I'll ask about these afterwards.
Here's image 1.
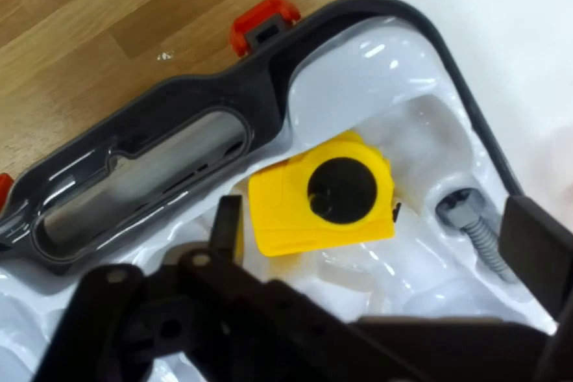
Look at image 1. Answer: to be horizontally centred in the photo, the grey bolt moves left.
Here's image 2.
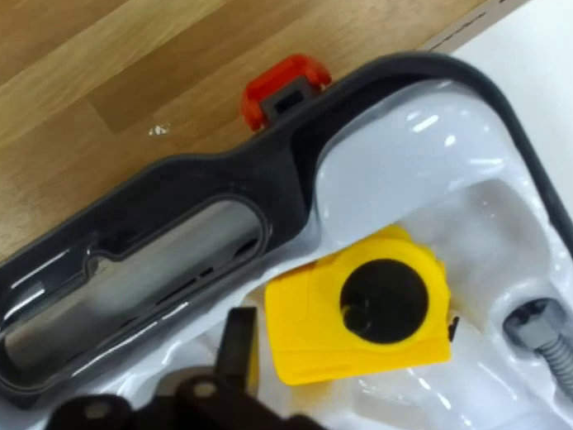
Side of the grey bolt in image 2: right.
